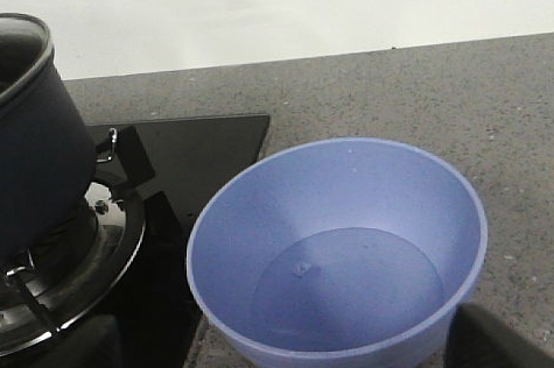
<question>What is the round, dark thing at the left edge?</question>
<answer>A cooking pot</answer>
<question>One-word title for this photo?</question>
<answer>Kitchen</answer>
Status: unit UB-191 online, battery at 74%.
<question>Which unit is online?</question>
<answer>The unit online is UB-191.</answer>
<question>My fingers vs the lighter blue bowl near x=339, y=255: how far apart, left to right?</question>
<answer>right 35 mm</answer>
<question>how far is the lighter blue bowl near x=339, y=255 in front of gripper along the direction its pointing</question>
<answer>214 mm</answer>
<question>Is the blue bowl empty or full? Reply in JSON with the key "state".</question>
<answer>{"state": "empty"}</answer>
